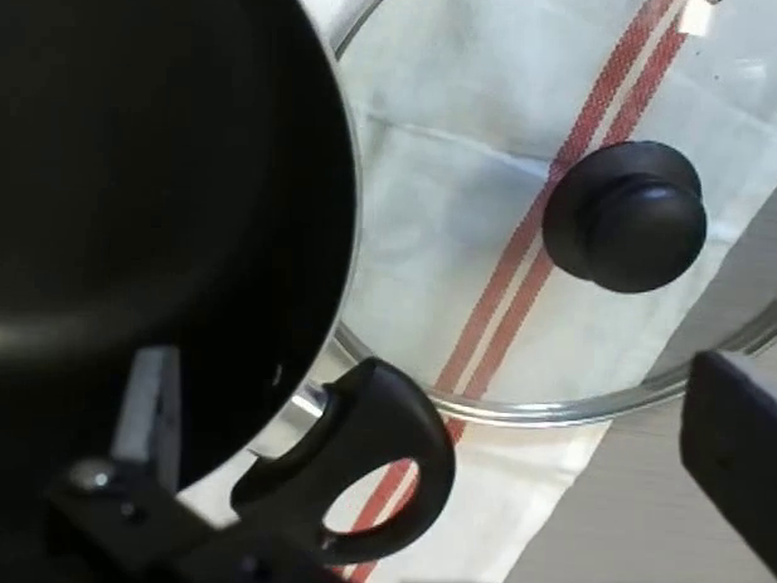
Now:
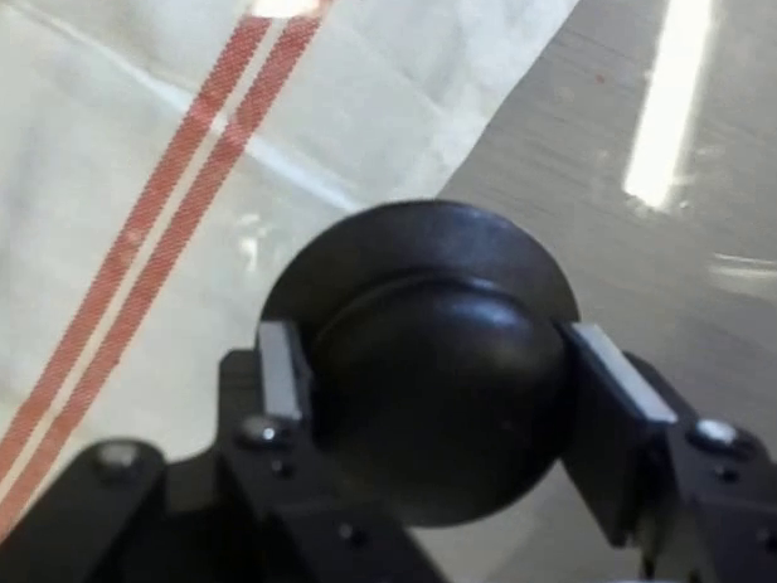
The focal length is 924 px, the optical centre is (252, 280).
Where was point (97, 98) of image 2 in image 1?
[470, 183]
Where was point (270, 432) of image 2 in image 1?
on the gripper
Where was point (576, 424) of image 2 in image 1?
on the gripper
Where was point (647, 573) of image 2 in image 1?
on the gripper
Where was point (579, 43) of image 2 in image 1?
out of view
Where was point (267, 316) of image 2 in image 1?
moved
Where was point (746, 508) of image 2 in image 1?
on the gripper
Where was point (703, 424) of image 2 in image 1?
on the gripper
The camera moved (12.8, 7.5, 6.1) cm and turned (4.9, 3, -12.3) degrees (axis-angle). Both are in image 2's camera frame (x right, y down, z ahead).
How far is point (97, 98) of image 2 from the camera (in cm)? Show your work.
Match in image 1: (470, 183)
Lens distortion: small
With the camera's turn undone = (470, 183) rotated by (-4.9, -3, 12.3) degrees = (426, 305)
Disparity in x = 426 - 97 = 329 px
Pixels from centre = 426 - 252 = 174 px
Depth = (focal length × move right - pixels from centre × move ahead) / disparity = (924 × 12.8 - 174 × 6.1) / 329 = (11827.2 - 1061.4) / 329 = 10765.8 / 329 = 32.7 cm
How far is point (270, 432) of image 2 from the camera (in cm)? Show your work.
Match in image 1: it moves with the camera, so can't triangulate
Depth by eye ≈ 12.5 cm
